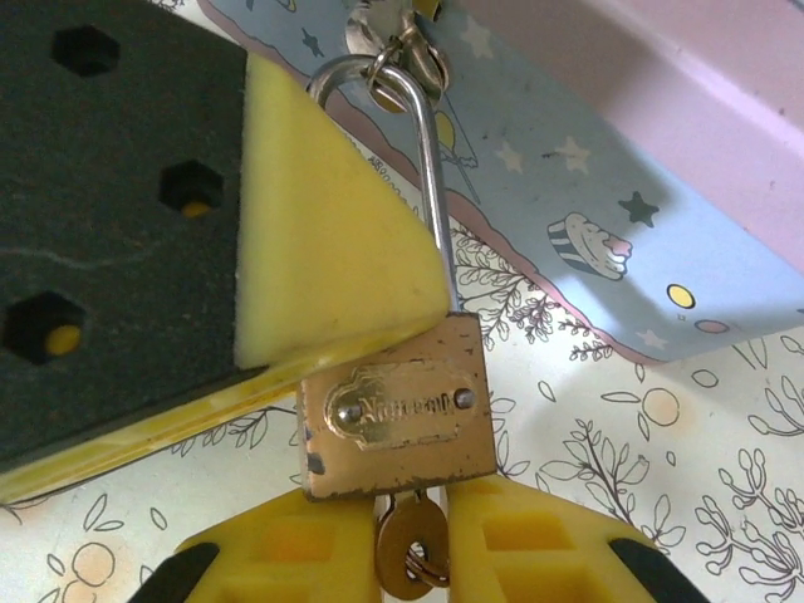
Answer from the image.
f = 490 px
Treating the picture as a map oriented with south at the top, which is further south: the small brass padlock at column 396, row 408 or the brass key at column 412, row 553? -> the small brass padlock
If you rotated this photo by 180 degrees, would the brass key at column 412, row 553 be the higher of the two, compared with the small brass padlock at column 396, row 408? -> yes
